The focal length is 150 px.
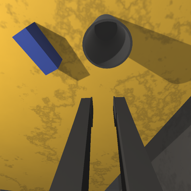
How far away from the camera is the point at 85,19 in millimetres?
264

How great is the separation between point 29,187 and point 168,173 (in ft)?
2.051

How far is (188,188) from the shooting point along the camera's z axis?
1.552 feet

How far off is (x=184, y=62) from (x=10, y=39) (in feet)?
1.139

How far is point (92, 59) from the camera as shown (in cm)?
21.9

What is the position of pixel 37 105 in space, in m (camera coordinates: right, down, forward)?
(-0.149, 0.024, 0.392)

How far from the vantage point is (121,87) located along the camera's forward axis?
0.351 m

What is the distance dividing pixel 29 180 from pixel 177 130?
25.95 inches

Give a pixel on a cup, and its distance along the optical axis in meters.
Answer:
(107, 42), 0.276 meters

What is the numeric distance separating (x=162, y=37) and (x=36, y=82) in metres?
0.281

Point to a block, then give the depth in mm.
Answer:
(38, 48), 258 mm

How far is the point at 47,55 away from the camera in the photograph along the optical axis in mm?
265

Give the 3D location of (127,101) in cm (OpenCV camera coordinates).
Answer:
(8.1, 1.3, 37.5)

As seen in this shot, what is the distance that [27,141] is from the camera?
49.2 cm

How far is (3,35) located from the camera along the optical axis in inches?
11.29

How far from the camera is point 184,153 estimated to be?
520 millimetres
